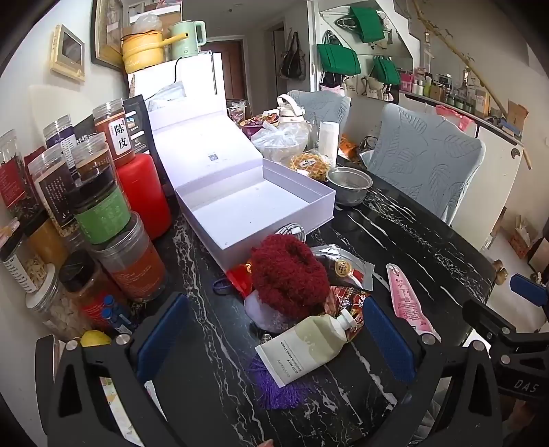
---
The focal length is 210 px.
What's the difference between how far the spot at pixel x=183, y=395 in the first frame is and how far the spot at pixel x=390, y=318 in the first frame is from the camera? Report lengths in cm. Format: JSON {"answer_cm": 8.8}
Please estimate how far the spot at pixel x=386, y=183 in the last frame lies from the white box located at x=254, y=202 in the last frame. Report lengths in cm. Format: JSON {"answer_cm": 35.9}
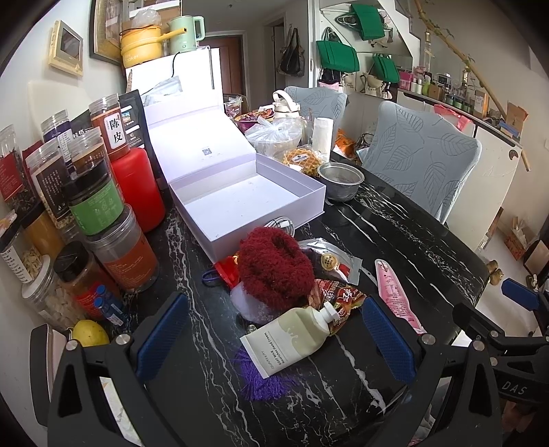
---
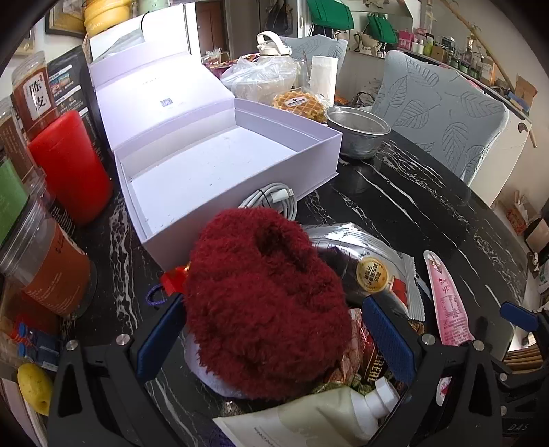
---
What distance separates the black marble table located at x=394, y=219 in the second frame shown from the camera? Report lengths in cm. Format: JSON {"answer_cm": 37.5}
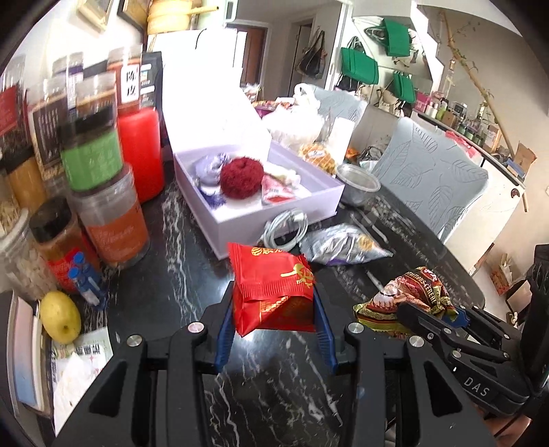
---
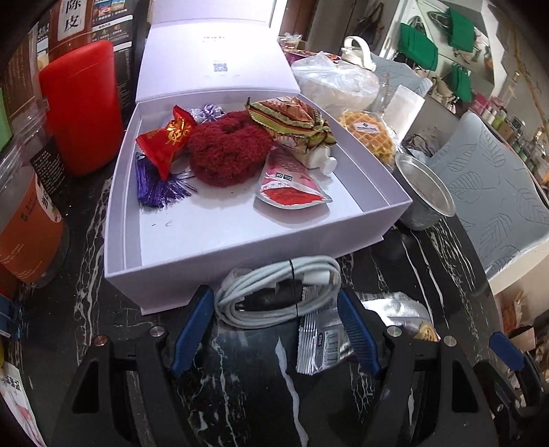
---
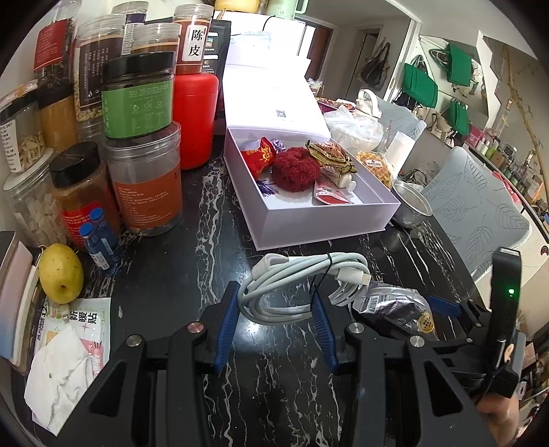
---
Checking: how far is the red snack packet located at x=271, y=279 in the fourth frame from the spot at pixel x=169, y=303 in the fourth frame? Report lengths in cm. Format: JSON {"answer_cm": 16.6}
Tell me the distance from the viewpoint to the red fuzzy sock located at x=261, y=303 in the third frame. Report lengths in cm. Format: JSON {"answer_cm": 7.4}
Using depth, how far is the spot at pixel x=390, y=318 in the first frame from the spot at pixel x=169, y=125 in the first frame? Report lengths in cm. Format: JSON {"answer_cm": 60.2}
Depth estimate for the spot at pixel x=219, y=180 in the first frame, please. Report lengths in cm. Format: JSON {"answer_cm": 44.7}
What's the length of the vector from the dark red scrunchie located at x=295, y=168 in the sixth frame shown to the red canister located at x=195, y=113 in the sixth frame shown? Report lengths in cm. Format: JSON {"answer_cm": 16.6}
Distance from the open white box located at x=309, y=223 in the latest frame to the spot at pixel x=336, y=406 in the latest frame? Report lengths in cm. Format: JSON {"answer_cm": 19.2}
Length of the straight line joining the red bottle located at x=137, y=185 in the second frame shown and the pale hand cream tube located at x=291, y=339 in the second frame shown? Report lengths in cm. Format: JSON {"answer_cm": 33.8}
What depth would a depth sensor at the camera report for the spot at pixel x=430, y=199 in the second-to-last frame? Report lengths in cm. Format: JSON {"answer_cm": 22.6}
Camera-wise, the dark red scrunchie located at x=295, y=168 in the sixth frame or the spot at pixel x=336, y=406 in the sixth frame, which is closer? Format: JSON {"answer": "spot at pixel x=336, y=406 in the sixth frame"}
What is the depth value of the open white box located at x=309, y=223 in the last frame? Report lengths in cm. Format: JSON {"answer_cm": 23.3}
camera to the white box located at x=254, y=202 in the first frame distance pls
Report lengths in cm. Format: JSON {"answer_cm": 43.7}
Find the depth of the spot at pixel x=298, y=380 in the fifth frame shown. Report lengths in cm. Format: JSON {"answer_cm": 11.3}
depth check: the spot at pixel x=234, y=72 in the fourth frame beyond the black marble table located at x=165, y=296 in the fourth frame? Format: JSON {"answer": true}
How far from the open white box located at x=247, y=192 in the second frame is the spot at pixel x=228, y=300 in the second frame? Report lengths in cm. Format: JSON {"answer_cm": 25.8}
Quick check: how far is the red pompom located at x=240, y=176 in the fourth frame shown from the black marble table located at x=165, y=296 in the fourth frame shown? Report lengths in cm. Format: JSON {"answer_cm": 20.9}
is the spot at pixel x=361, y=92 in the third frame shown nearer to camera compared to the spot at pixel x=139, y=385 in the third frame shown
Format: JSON {"answer": false}
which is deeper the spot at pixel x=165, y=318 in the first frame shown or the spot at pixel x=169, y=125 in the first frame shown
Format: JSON {"answer": "spot at pixel x=169, y=125 in the first frame shown"}
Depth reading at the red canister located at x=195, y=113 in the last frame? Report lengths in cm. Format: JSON {"answer_cm": 25.0}
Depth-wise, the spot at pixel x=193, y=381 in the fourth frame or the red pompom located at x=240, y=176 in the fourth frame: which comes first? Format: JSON {"answer": "spot at pixel x=193, y=381 in the fourth frame"}
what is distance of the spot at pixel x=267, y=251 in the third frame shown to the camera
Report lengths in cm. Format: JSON {"answer_cm": 11.3}
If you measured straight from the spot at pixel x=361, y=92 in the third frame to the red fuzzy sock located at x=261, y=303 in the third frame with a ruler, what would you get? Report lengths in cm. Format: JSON {"answer_cm": 218.5}
